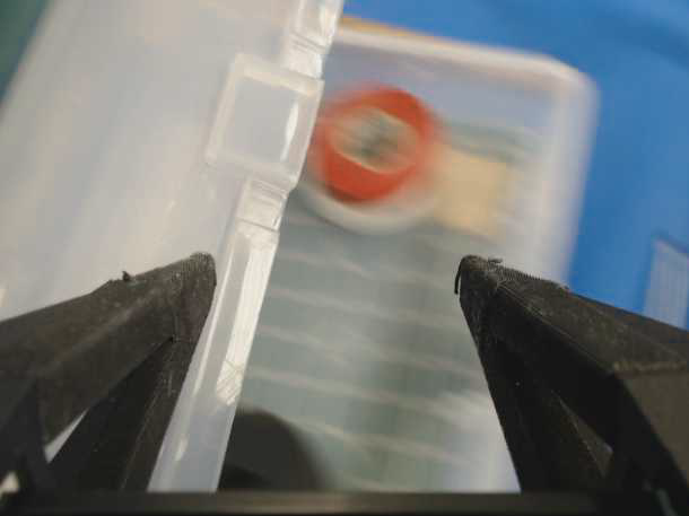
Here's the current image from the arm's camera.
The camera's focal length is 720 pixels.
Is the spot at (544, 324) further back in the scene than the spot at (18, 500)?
Yes
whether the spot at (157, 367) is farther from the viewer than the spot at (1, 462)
Yes
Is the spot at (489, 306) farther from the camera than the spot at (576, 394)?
Yes
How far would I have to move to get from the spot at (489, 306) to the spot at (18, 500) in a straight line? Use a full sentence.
distance from the spot at (489, 306) to the spot at (18, 500) is roughly 9.3 cm
